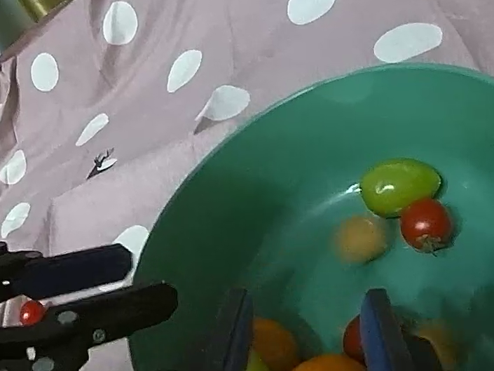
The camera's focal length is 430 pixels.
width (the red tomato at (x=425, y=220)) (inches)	1
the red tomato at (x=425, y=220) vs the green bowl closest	red tomato
